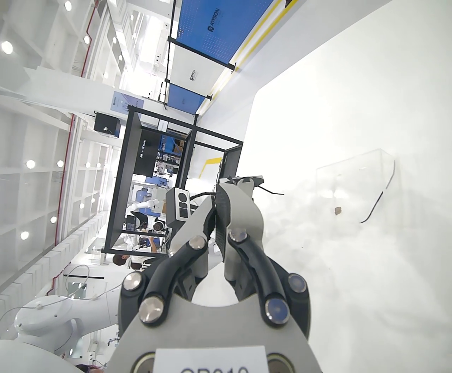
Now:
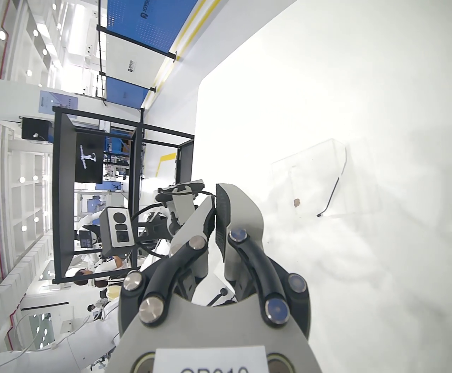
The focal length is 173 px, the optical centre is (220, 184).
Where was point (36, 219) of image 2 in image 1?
[92, 200]
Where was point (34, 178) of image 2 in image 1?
[97, 165]
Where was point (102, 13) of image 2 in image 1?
[173, 25]
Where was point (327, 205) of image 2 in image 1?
[369, 215]
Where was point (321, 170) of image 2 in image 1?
[367, 181]
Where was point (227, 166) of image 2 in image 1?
[271, 171]
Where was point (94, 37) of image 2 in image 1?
[163, 47]
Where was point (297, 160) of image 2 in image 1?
[343, 169]
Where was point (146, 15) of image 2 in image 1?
[212, 28]
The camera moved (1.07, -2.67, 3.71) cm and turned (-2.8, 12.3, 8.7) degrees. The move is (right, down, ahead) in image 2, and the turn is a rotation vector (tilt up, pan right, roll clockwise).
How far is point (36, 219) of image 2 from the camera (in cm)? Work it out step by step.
Same point in image 1: (92, 200)
Lens distortion: too large to triangulate
Depth ≈ 390.9 cm
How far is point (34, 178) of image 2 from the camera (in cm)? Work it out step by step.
Same point in image 1: (97, 165)
Lens distortion: too large to triangulate
Depth ≈ 378.1 cm
